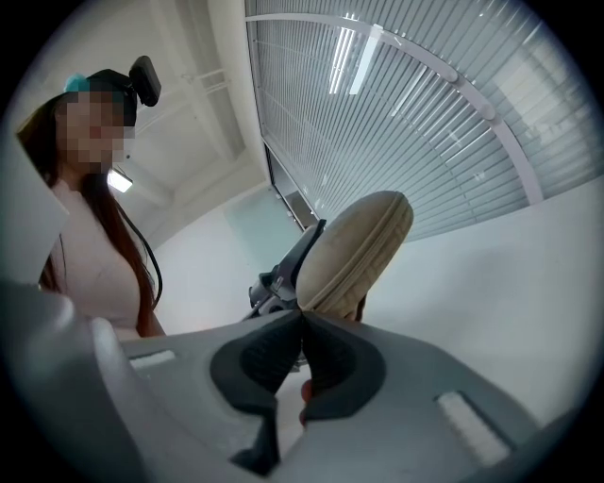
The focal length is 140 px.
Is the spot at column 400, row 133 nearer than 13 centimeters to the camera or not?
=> no
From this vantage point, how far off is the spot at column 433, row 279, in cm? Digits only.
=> 21.8
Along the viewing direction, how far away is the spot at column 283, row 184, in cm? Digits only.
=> 237.0
